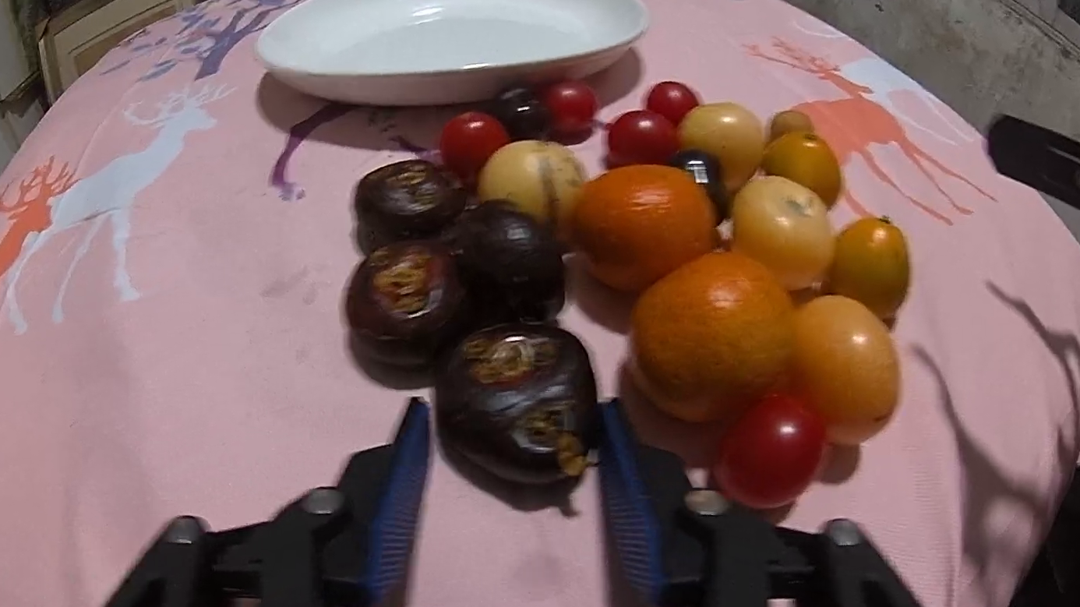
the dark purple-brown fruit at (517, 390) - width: 40 mm
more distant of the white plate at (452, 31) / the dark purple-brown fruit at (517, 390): the white plate
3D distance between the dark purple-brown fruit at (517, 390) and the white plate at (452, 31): 290 mm
